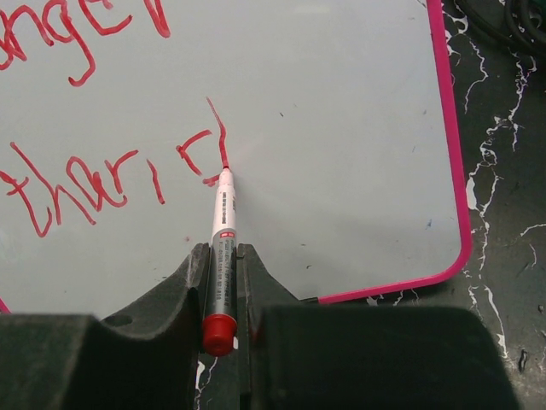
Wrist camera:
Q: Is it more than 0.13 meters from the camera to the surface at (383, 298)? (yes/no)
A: yes
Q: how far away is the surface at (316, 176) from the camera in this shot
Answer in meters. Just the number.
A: 0.219
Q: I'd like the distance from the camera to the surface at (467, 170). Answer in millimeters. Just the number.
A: 290
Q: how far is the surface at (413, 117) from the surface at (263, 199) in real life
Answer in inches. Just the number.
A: 3.7
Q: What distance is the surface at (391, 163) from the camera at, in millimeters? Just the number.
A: 212
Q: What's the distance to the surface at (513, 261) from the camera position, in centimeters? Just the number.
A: 25.2
